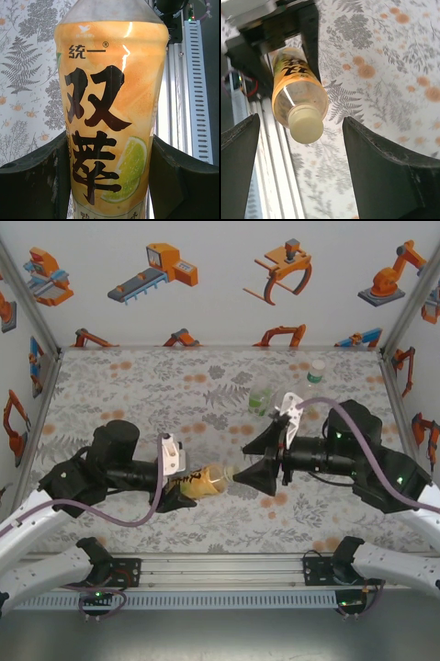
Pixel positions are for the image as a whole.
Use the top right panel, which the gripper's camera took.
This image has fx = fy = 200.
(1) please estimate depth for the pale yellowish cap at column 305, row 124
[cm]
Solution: 17.3 cm.
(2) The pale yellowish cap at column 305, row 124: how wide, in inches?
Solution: 1.1 in.
